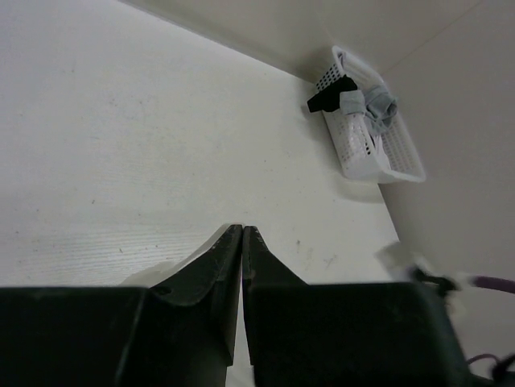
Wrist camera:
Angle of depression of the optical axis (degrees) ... 43°
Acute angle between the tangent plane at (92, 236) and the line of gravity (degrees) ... 90°
